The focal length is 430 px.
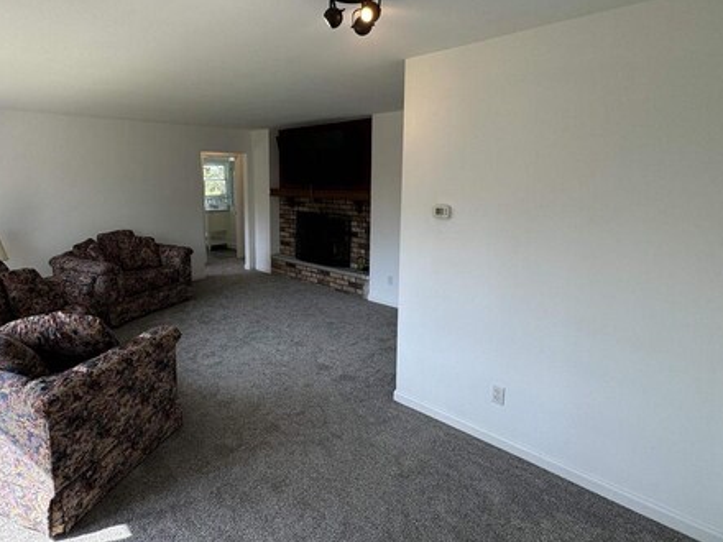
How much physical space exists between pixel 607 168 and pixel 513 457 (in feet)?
5.76

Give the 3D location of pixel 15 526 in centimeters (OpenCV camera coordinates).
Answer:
(-167, 122, 197)

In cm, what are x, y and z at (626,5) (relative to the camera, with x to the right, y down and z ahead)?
(123, -127, 212)

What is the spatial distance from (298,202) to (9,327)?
5031mm

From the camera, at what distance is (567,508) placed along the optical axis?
97.9 inches

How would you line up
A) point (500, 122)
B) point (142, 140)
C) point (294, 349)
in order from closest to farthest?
point (500, 122) → point (294, 349) → point (142, 140)

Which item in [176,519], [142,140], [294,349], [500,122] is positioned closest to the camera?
[176,519]

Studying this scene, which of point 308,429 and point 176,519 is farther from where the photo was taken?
point 308,429

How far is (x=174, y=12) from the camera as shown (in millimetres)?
1817

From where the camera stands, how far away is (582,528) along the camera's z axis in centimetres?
237

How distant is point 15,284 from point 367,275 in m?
4.16

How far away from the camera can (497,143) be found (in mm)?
2636

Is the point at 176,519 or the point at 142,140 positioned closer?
the point at 176,519

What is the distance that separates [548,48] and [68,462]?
126 inches

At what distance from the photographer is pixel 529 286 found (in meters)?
2.67

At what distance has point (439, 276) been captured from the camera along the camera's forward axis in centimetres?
303

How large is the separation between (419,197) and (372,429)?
1595 millimetres

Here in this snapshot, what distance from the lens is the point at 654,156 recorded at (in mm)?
2206

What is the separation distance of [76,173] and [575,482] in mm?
5813

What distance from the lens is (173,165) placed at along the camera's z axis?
19.7ft

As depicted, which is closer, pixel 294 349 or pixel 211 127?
pixel 294 349

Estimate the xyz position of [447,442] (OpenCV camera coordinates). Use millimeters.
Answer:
(510, 1067, 2954)

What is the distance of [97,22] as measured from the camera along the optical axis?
1.87 m
